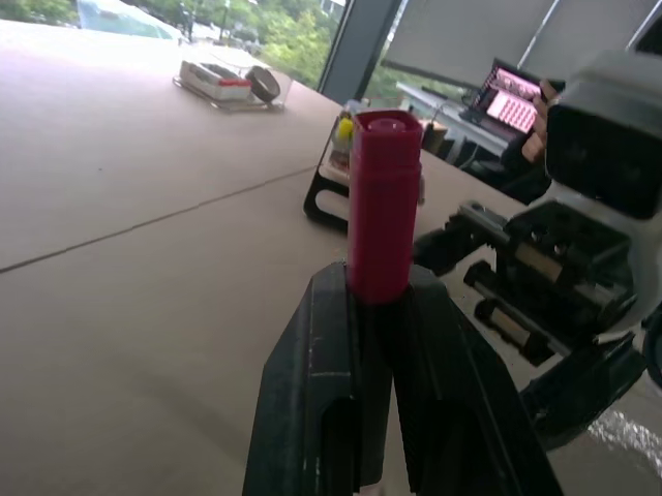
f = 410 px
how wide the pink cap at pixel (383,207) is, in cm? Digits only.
1.2
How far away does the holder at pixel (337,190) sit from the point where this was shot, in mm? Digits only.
340
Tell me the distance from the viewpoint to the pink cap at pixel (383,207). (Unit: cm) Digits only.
7.2
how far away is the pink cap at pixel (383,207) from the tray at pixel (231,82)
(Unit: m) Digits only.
0.477
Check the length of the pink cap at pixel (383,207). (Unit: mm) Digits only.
36
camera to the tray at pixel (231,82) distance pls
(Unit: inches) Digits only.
19.2
